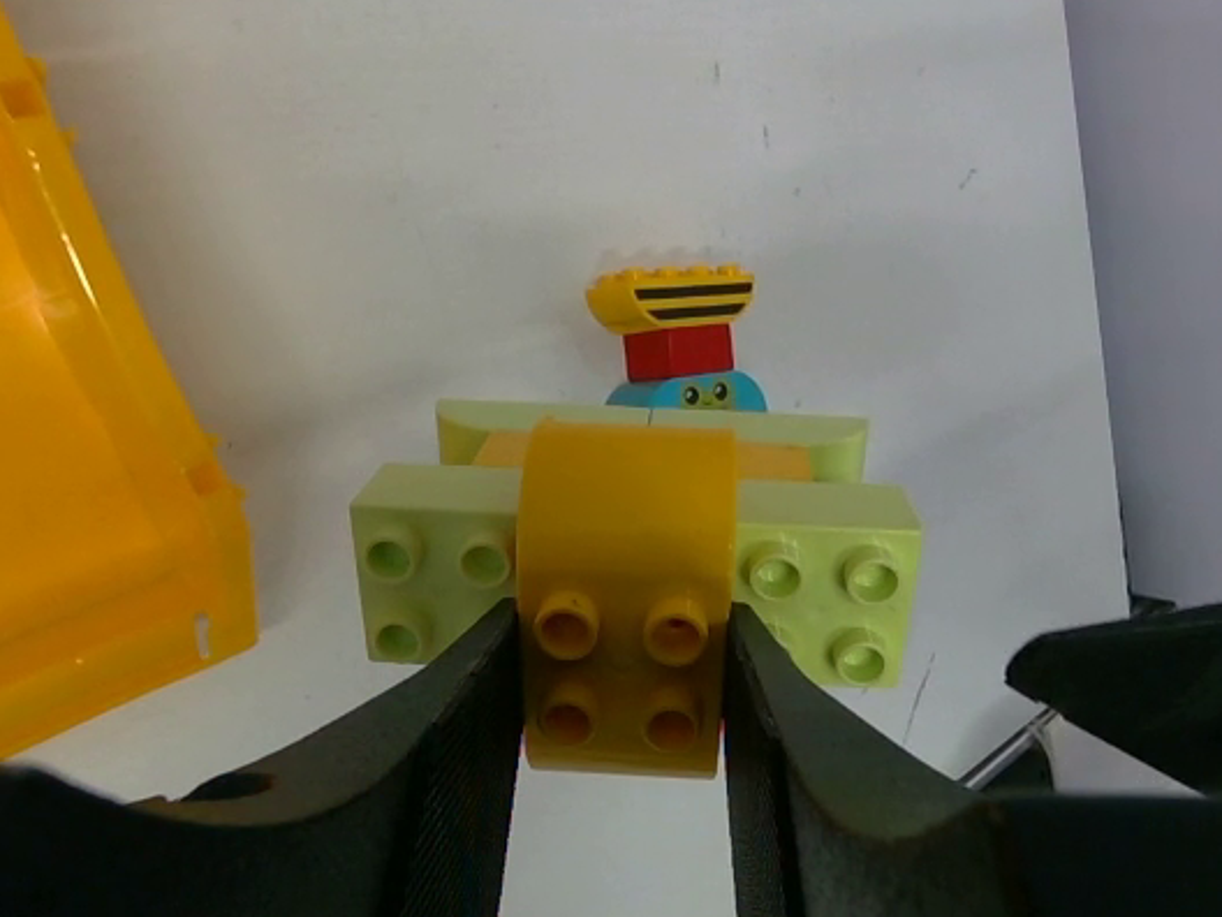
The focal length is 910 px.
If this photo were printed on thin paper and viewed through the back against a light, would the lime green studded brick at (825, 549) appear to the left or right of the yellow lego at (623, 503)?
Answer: Left.
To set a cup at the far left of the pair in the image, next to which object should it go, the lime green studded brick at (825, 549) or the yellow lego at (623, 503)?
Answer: The yellow lego.
